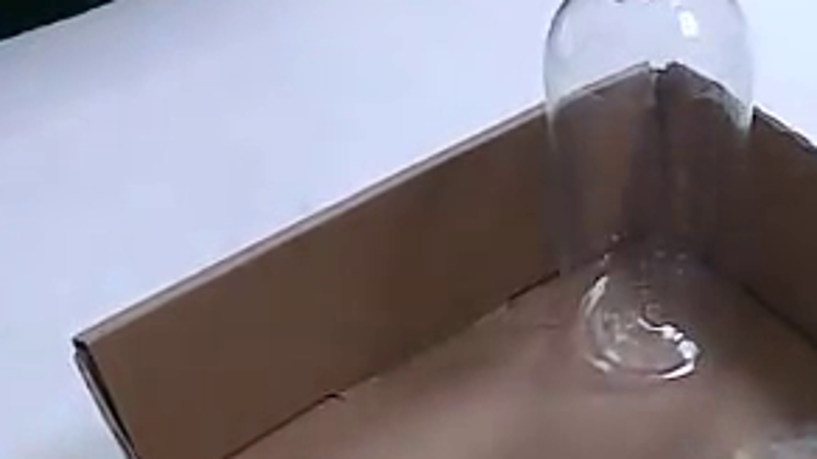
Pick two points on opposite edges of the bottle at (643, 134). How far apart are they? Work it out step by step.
True size ≈ 4.4 cm
Endpoints: (549, 134), (748, 134)
Size in pixels = 748 - 549 = 199 px
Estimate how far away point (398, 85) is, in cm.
41.6
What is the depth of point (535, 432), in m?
0.299
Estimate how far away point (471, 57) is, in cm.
42.2
